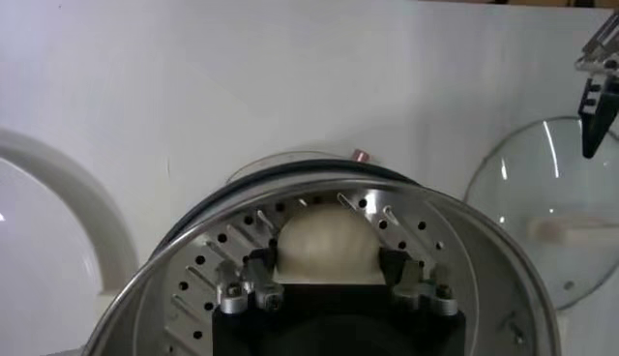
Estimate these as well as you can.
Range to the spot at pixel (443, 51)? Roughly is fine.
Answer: Around 38 centimetres
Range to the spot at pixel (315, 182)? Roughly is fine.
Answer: Around 21 centimetres
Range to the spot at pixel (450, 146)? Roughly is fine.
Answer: Around 41 centimetres
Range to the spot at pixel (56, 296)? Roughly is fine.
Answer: Around 35 centimetres
